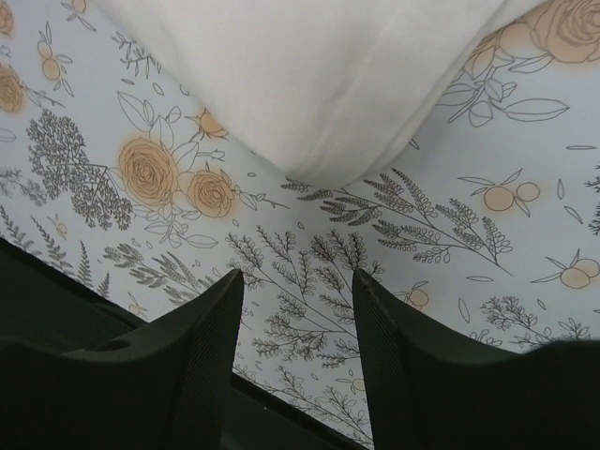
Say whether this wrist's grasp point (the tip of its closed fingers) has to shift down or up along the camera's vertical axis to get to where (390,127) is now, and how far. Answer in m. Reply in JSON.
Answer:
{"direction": "up", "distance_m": 0.057}

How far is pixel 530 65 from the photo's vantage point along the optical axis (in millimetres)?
133

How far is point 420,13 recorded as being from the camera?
0.124 metres

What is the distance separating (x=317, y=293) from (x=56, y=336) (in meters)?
0.236

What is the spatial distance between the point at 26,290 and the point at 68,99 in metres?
0.170

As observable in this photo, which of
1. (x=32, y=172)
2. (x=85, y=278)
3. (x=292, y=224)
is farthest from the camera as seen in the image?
(x=85, y=278)

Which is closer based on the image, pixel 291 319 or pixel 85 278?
pixel 291 319

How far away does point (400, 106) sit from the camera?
0.135 meters

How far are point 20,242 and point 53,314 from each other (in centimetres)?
6.2

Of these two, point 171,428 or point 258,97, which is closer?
point 171,428

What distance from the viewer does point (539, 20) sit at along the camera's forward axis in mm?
128

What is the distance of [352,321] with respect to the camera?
0.655ft

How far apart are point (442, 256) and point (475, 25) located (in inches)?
3.71

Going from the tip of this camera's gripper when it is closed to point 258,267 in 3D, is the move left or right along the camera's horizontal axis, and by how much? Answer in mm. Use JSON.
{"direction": "left", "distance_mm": 22}

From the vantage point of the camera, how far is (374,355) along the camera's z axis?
4.01 inches

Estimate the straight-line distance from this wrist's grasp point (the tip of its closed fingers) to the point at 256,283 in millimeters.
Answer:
68

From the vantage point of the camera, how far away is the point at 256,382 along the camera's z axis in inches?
9.53

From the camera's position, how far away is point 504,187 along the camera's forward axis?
5.93 inches

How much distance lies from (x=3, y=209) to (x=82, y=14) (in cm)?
16.0

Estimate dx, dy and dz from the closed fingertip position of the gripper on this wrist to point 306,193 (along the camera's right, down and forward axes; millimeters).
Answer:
(4, -37, 32)

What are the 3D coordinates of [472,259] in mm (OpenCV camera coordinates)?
(78, 14, 166)

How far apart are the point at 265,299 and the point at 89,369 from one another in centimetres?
17.1

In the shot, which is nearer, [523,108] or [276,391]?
[523,108]

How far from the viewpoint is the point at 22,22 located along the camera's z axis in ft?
0.648

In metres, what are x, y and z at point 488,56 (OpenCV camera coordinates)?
(0.071, -0.064, 0.136)

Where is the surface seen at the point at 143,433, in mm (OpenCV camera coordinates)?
(-27, 35, 62)

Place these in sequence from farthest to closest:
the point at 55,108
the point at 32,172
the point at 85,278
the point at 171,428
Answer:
the point at 85,278 → the point at 32,172 → the point at 55,108 → the point at 171,428
